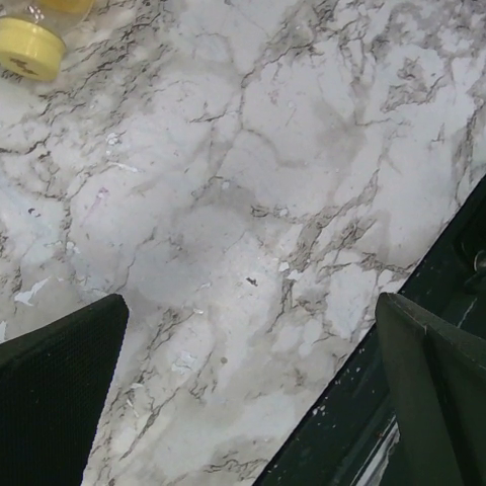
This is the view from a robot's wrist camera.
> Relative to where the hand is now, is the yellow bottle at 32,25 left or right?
left
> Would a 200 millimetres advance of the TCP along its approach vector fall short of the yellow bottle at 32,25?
No
